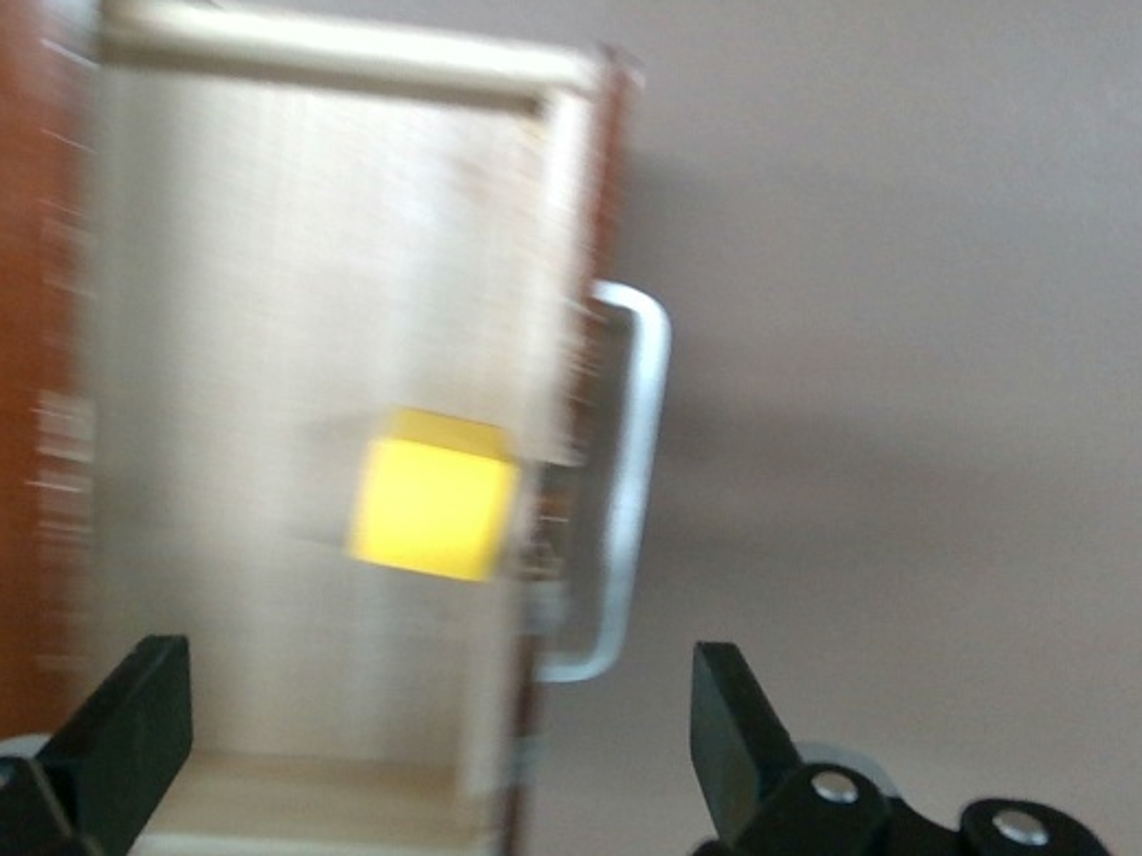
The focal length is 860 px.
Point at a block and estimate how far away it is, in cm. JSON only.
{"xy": [430, 496], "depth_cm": 31.6}
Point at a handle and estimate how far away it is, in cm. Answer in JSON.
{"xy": [634, 463], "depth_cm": 48.0}
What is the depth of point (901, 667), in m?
0.502
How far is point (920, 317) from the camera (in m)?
0.466
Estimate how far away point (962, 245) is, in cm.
45.9
